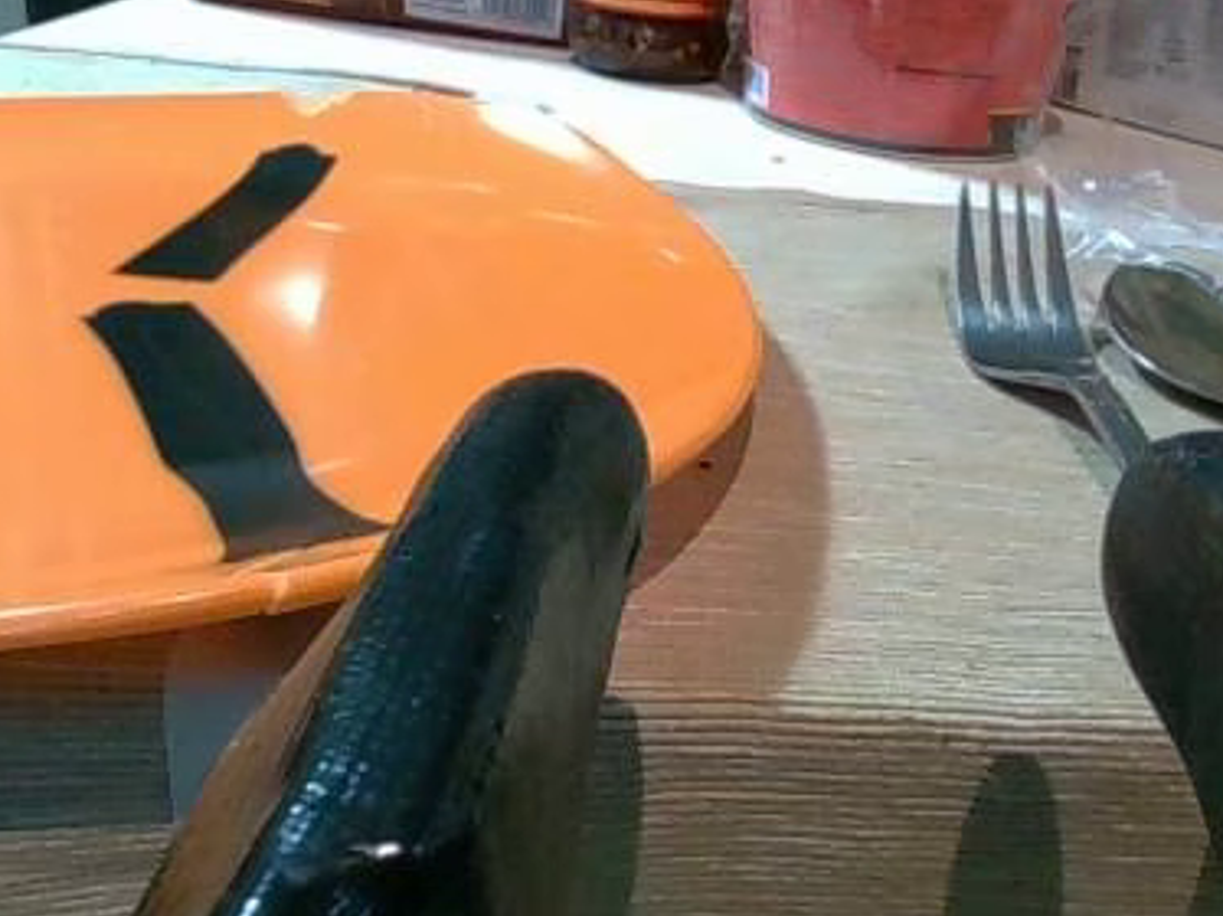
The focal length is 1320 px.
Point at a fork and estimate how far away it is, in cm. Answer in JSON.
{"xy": [1028, 341], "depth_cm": 25.3}
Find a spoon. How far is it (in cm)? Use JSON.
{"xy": [1188, 325], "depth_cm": 26.4}
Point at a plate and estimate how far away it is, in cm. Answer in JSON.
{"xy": [99, 364], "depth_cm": 20.2}
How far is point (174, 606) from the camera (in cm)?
13.1
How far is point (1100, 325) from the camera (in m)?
0.271
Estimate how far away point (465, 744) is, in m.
0.061
